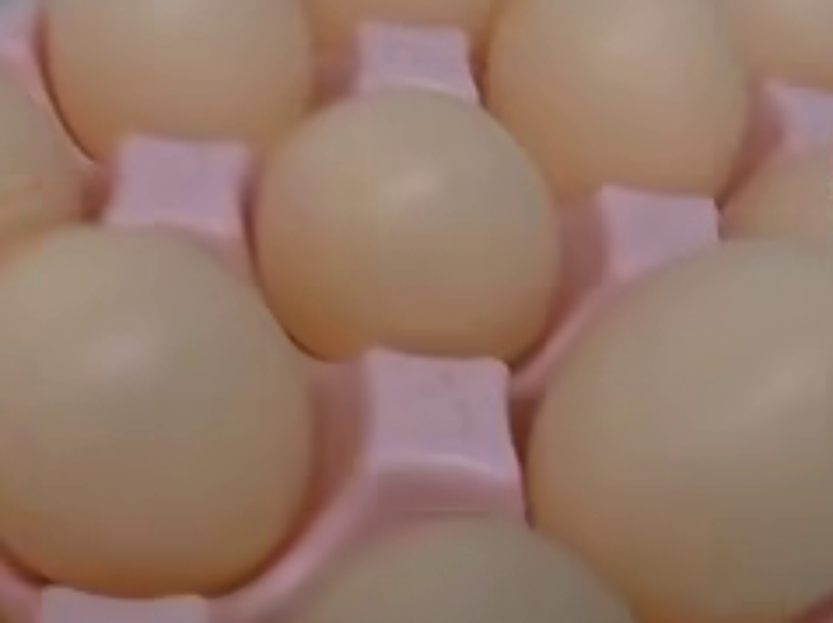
Wider than 2.3 centimetres? I mean the light orange-tan egg located at 400,222. Answer yes or no. -> Yes.
